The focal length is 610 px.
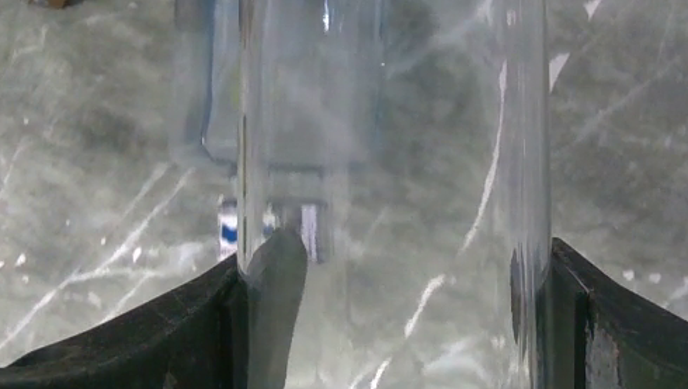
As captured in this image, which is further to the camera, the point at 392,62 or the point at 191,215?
the point at 191,215

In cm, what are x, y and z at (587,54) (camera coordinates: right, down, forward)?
(10.6, -6.1, 25.1)

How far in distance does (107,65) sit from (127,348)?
277 millimetres

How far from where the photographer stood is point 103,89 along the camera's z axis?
1.088 ft

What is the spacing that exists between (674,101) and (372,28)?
0.184m

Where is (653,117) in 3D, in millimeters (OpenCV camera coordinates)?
(131, -33, 241)

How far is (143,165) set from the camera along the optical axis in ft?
1.057

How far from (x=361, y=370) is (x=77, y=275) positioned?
0.259 meters

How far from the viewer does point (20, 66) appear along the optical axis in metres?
0.349

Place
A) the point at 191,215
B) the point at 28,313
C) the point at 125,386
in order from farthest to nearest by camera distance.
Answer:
1. the point at 28,313
2. the point at 191,215
3. the point at 125,386

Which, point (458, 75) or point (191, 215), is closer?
point (458, 75)

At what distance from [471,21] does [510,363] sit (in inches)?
2.58

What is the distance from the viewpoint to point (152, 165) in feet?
1.051

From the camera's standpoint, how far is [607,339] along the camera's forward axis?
85 mm

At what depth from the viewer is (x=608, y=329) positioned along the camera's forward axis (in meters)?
0.084

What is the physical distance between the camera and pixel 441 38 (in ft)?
0.373

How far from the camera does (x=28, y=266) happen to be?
0.342 meters

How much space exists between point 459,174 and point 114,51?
0.266m

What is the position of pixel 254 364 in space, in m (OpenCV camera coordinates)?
(-0.016, 0.032, 0.121)

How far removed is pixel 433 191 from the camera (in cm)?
11.3

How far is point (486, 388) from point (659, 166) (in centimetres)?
17.5

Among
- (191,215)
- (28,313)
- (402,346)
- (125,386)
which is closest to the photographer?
(125,386)

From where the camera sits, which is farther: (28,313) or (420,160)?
(28,313)
